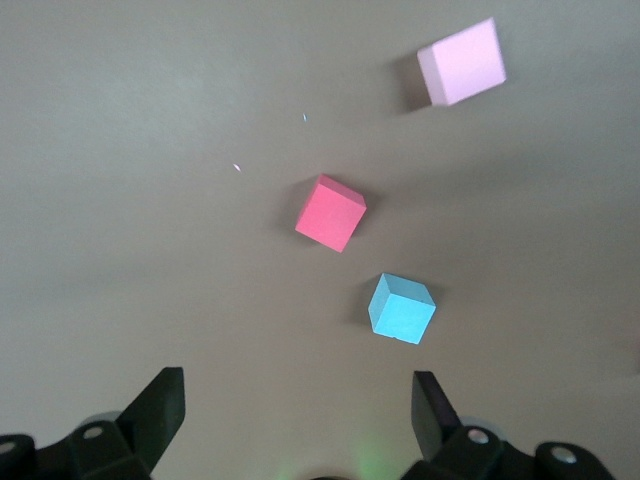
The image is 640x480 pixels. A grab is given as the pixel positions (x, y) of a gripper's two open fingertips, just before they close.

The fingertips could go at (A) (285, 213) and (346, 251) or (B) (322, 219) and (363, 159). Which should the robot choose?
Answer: A

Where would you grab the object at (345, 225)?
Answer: [[299, 195], [359, 226]]

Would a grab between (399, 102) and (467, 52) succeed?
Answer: No

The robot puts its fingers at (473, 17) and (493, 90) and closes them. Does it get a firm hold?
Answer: Yes

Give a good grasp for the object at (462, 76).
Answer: [[453, 23], [466, 104]]

